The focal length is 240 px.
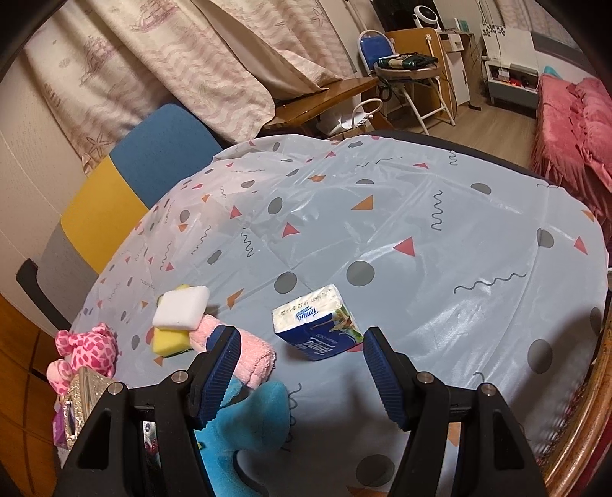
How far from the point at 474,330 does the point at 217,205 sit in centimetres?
45.5

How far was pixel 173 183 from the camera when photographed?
2.513 ft

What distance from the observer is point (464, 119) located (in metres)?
1.18

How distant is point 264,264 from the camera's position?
1.066ft

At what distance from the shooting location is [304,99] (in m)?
0.82

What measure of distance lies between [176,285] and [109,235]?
0.65m

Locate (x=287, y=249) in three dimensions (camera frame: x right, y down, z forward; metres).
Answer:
(-0.019, -0.024, 0.321)

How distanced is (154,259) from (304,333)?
483 mm

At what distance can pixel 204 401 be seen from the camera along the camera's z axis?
2.62 inches

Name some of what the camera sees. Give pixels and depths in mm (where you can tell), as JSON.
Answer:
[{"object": "white sponge", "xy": [181, 307], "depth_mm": 266}, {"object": "pink spotted plush", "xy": [86, 351]}, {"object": "pink bed", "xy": [574, 126]}, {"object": "pink folded cloth", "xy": [251, 353], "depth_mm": 209}, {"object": "blue plush", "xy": [244, 420], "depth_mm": 156}, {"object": "yellow sponge", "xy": [170, 342], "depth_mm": 275}]

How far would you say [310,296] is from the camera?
169 millimetres

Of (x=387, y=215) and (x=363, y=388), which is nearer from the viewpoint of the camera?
(x=363, y=388)

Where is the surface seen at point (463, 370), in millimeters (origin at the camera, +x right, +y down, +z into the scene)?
(131, 83, 142)

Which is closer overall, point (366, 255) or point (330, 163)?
point (366, 255)

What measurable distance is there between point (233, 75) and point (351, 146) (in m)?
0.75

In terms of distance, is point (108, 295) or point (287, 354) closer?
point (287, 354)

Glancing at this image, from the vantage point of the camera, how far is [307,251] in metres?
0.30

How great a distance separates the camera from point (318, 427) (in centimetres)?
16.9
